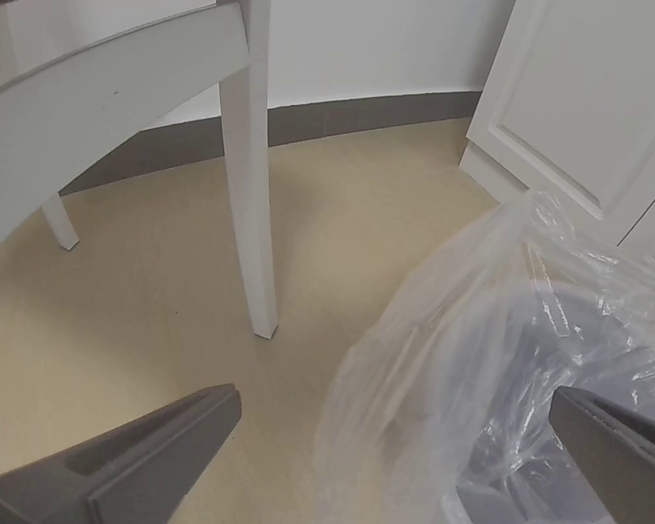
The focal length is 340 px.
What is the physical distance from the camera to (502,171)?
0.660 m

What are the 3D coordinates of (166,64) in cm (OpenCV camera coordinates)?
(-7.5, -8.5, 13.5)

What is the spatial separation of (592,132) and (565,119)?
0.059 m

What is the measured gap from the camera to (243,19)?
173 mm

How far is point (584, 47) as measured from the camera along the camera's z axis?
0.388m

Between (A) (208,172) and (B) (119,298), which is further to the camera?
(A) (208,172)

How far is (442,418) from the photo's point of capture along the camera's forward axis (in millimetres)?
179

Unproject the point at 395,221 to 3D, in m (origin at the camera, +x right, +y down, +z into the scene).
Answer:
(0.126, -0.075, 0.633)

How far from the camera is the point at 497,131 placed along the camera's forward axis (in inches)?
24.47

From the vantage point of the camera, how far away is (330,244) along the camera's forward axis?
1.913 ft

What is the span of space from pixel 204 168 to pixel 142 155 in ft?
0.417

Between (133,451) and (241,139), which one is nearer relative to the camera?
(133,451)

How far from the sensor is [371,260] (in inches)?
22.44

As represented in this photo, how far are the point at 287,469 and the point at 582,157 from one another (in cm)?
64.5

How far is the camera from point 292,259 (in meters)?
0.557

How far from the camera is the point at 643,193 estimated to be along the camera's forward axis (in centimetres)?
39.0

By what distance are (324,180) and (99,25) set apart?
49.4cm

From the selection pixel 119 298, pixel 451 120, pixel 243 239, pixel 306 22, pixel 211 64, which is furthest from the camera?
pixel 451 120

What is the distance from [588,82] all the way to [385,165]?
1.479ft

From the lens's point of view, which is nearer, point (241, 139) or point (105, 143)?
point (105, 143)

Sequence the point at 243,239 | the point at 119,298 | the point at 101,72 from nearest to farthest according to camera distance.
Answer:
the point at 101,72 → the point at 243,239 → the point at 119,298

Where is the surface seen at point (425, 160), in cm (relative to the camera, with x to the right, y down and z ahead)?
(23.3, -24.4, 77.9)

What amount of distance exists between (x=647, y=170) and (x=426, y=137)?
0.572 metres
